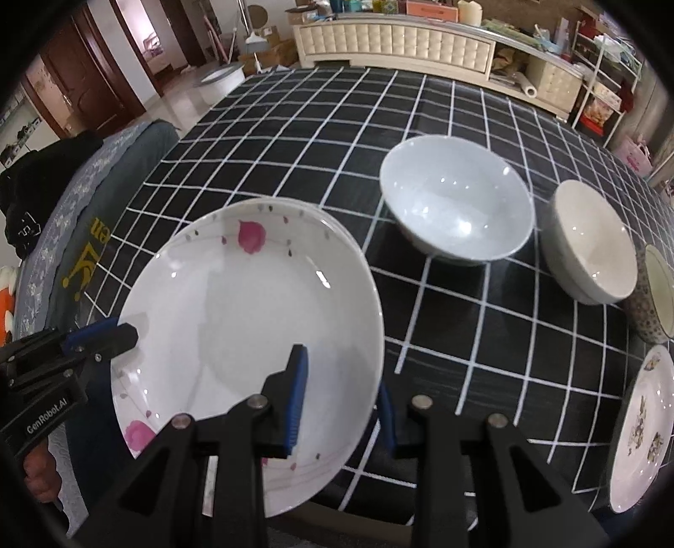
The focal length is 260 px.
The range from the camera to the spot at pixel column 264, row 283 is 14.7 centimetres.
Comparing the spot at pixel column 442, row 334 and the spot at pixel column 432, row 122, the more distant object is the spot at pixel column 432, row 122.
The spot at pixel column 335, row 89 and the spot at pixel column 427, row 185 differ in depth, and the closer of them is the spot at pixel column 427, row 185.
The photo places the spot at pixel column 350, row 480 at a depth of 13.0 centimetres.
From the spot at pixel column 432, row 122 to the spot at pixel column 350, row 480 it is 35.7 centimetres.
Measured in 3D, the distance from the spot at pixel column 264, row 283 to the spot at pixel column 216, row 304 is 3.7 centimetres.
The distance between the camera and the spot at pixel column 216, row 304 comes out to 15.0 centimetres.
